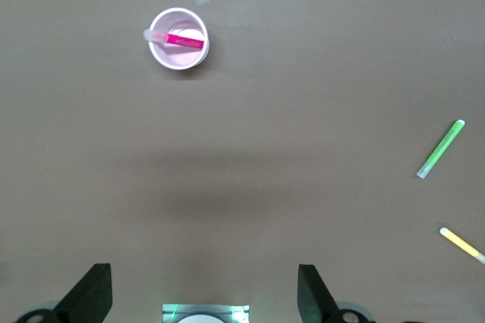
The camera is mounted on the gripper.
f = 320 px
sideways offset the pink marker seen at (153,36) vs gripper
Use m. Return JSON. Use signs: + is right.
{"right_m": -0.098}
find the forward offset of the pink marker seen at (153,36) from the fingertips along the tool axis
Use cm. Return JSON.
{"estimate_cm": 32.6}
